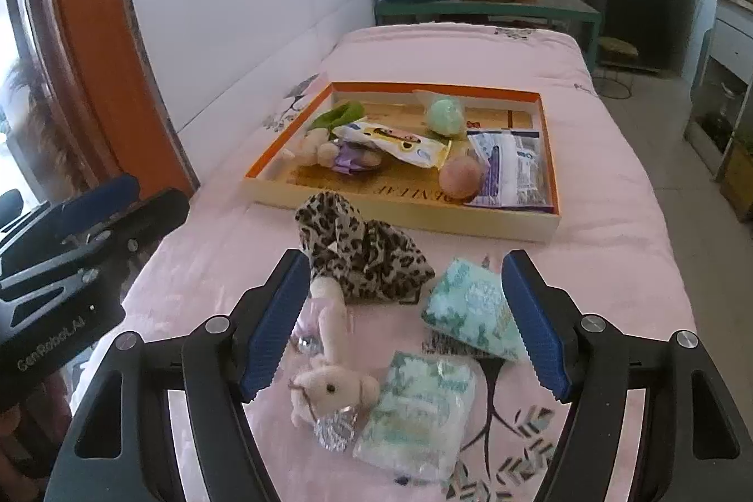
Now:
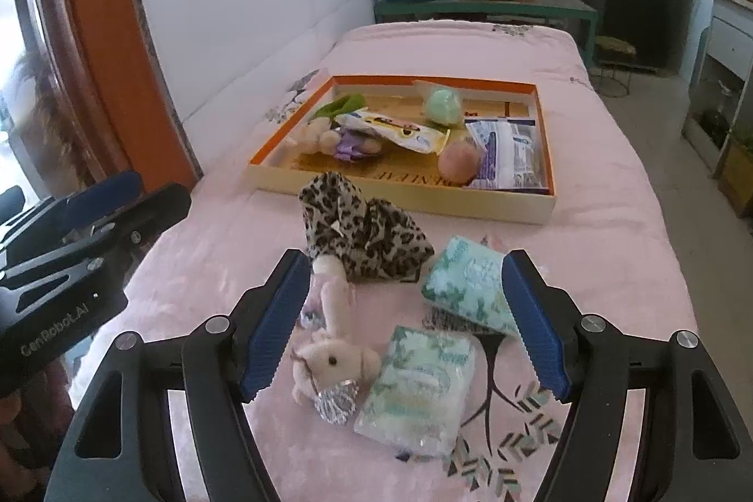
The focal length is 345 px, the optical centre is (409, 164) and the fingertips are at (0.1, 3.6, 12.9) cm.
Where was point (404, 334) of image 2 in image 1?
[403, 361]
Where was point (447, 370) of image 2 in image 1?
[447, 398]
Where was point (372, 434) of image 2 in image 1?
[370, 460]
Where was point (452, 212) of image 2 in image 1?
[453, 230]
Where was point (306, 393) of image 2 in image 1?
[304, 418]
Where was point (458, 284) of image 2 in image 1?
[459, 309]
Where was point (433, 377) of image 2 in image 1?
[432, 405]
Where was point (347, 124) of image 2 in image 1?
[345, 136]
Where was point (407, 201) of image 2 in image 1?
[407, 219]
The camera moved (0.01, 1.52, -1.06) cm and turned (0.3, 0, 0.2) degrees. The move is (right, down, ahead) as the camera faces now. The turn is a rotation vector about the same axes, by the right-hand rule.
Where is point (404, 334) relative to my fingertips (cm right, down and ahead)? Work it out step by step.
In image 1: (403, 361)
Lens distortion: too large to triangulate
Depth by eye ≈ 19.7 cm
Right of the camera ≈ -0.3 cm
Down from the camera ≈ 10.7 cm
From the fingertips = (right, down, depth) − fingertips = (-0.3, 10.7, 19.7) − (0.1, 3.6, 12.9) = (-0.4, 7.1, 6.8) cm
Between the fingers? no
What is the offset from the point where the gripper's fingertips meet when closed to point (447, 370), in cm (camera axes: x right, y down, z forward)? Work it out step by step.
In image 1: (447, 398)
Lens distortion: too large to triangulate
Depth by eye ≈ 17.5 cm
Right of the camera ≈ 2.3 cm
Down from the camera ≈ 12.1 cm
From the fingertips = (right, down, depth) − fingertips = (2.3, 12.1, 17.5) − (0.1, 3.6, 12.9) = (2.2, 8.5, 4.6) cm
Between the fingers? no
